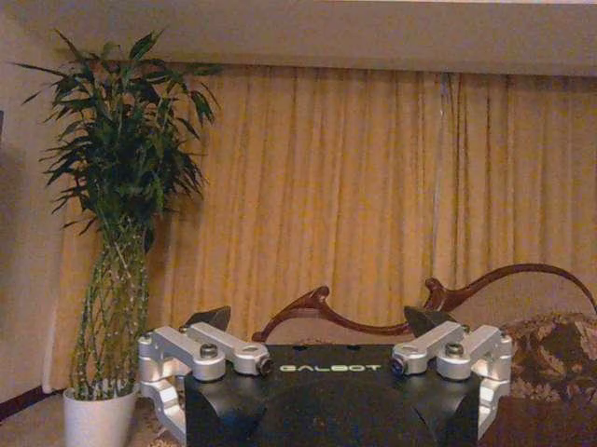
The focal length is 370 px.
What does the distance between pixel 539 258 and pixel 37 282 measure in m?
3.21

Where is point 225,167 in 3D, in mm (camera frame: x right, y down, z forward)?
(-509, -410, 2488)

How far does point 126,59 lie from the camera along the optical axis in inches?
93.65

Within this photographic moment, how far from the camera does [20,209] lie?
2161mm

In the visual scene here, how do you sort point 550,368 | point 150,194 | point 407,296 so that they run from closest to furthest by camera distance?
point 550,368, point 150,194, point 407,296

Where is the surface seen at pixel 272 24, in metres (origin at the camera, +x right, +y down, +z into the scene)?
(-0.149, -1.100, 1.973)

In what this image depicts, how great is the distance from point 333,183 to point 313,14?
3.281 feet

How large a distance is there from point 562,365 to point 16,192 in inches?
114.85

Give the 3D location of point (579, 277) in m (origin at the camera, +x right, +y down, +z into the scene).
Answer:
(1.776, 0.323, 2.309)

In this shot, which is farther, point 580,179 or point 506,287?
point 580,179

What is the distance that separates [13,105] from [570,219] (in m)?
3.45

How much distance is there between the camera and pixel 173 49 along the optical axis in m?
2.32

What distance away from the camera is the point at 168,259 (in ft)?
8.03

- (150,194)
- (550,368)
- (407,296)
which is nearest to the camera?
(550,368)

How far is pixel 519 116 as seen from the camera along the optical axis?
2.43 metres

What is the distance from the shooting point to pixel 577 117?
241.0cm

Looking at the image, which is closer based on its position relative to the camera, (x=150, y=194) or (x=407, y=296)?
(x=150, y=194)

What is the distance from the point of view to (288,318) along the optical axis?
1.86m

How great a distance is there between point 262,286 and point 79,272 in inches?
49.45

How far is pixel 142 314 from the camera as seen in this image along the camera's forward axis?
1.84m

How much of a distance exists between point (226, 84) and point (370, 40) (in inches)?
40.42

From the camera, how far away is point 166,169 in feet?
5.99

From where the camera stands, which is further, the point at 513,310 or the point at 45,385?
the point at 45,385
